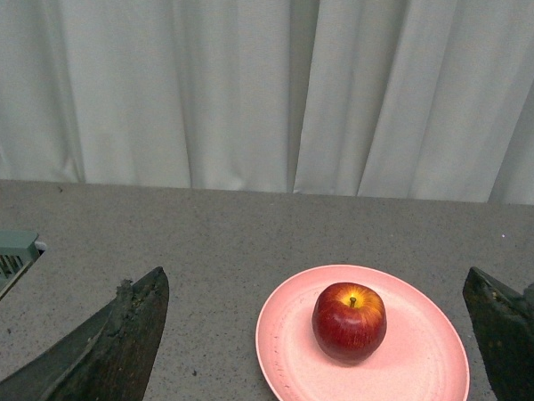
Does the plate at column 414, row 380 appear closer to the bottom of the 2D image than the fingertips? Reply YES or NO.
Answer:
YES
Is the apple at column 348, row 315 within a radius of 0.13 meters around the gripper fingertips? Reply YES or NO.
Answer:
NO
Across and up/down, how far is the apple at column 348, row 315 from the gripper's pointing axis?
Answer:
0.058 meters to the right, 0.197 meters down
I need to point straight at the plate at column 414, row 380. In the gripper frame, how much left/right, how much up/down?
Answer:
0.133 meters to the right, 0.274 meters down
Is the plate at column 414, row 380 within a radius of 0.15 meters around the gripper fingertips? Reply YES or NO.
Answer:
NO
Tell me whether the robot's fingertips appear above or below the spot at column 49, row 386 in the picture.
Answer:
above
